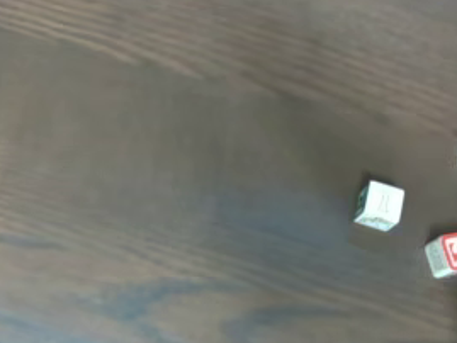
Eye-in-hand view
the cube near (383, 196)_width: 3.5 centimetres
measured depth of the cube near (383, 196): 45.7 centimetres
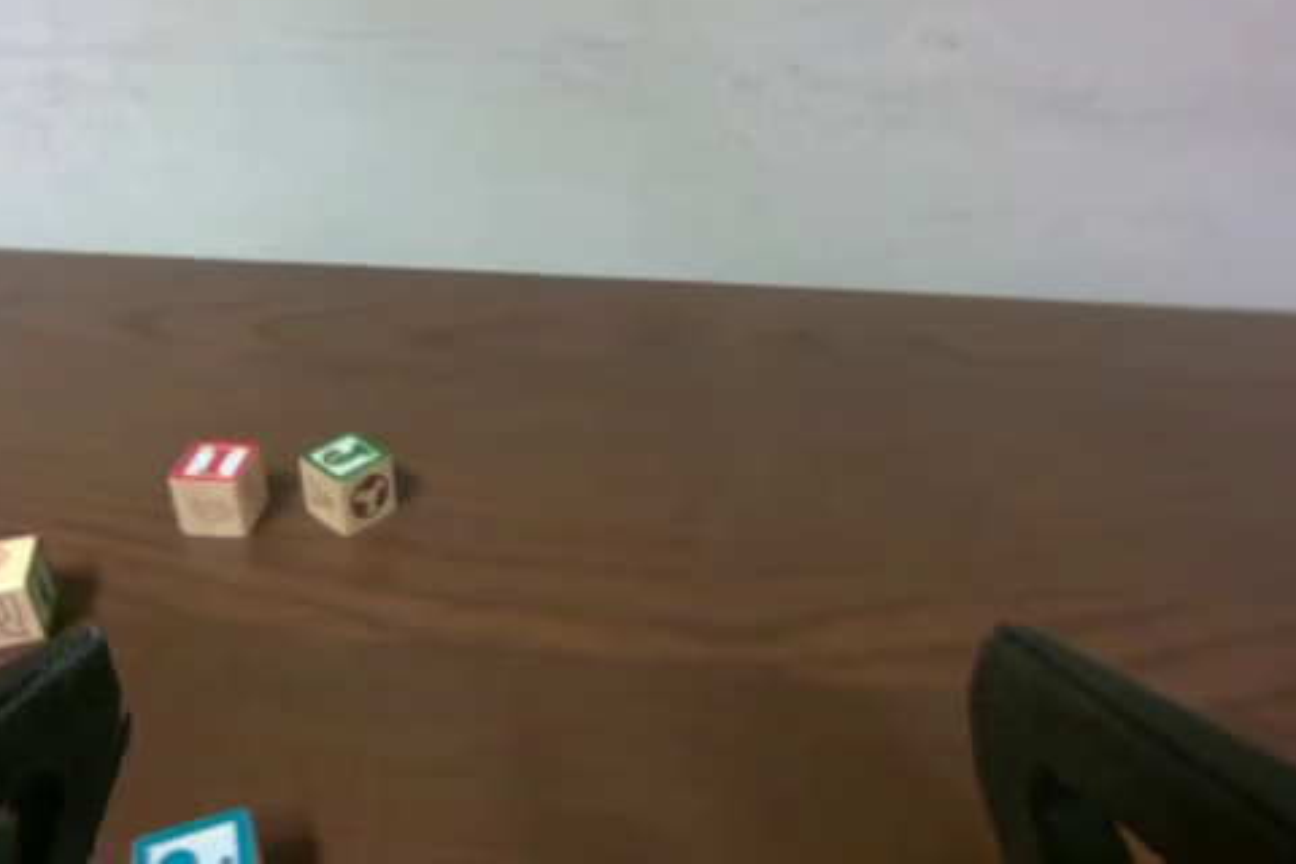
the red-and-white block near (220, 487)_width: 3.9 centimetres
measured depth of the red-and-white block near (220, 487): 36.8 centimetres
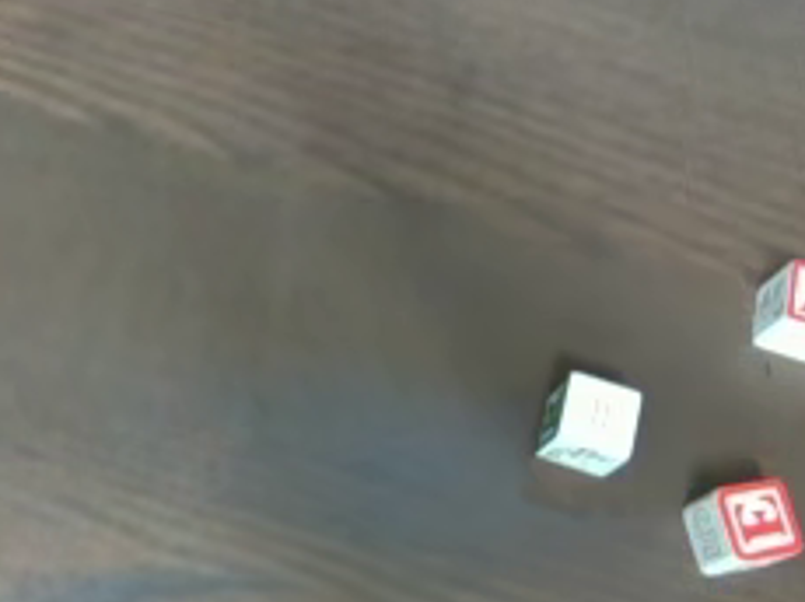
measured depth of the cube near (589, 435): 45.1 centimetres
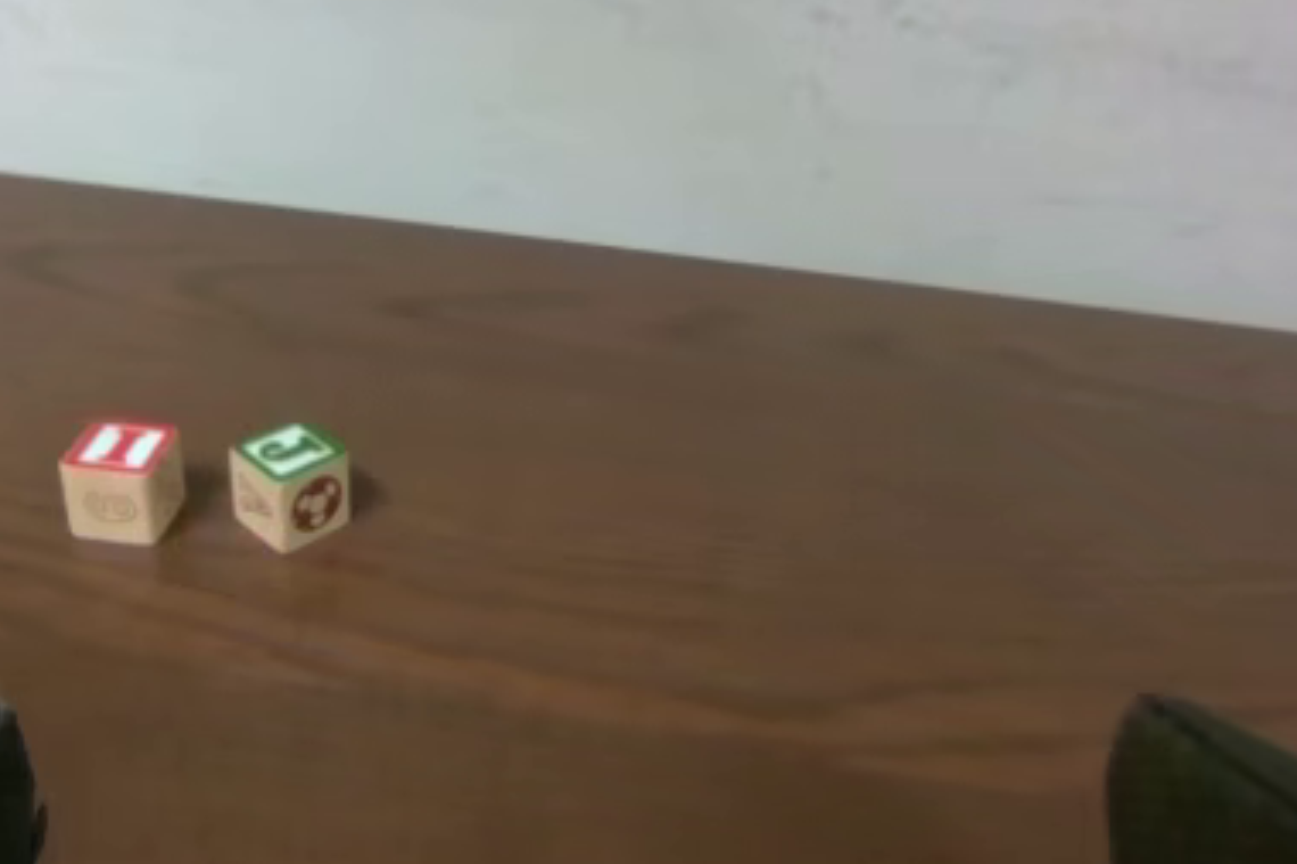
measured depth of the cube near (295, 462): 37.3 centimetres
